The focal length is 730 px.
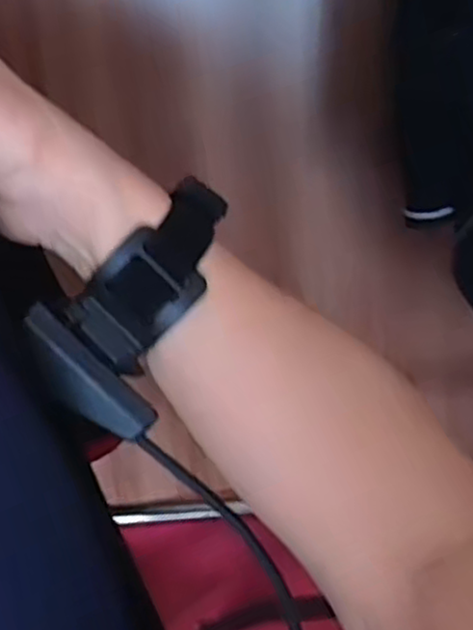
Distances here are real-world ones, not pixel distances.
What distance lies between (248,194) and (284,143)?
3.13 inches

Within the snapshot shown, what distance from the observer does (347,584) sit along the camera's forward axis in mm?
294

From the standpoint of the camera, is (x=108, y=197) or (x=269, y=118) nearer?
(x=108, y=197)

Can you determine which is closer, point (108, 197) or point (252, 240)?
point (108, 197)

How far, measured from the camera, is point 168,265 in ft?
0.886

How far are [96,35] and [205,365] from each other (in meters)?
0.634

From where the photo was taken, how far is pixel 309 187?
880mm

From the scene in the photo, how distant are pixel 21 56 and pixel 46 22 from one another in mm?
49

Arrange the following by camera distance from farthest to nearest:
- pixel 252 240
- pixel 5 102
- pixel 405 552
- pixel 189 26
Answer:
1. pixel 252 240
2. pixel 189 26
3. pixel 405 552
4. pixel 5 102

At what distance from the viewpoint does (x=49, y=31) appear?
0.792 m

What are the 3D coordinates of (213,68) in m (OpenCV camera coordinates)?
(-0.029, -0.295, 0.830)

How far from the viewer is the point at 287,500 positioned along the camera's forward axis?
0.963 ft

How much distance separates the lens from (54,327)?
0.933ft

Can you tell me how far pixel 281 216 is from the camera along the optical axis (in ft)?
2.946

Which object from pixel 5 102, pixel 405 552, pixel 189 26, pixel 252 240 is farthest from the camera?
pixel 252 240

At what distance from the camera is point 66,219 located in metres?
0.268

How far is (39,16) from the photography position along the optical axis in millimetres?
785

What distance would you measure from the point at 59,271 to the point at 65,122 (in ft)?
0.203

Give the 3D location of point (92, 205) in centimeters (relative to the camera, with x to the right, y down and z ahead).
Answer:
(-5.4, -4.2, 26.4)

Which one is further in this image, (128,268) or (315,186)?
(315,186)

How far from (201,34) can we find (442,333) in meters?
0.528

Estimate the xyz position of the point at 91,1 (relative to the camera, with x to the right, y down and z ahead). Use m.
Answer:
(-0.165, -0.357, 0.778)
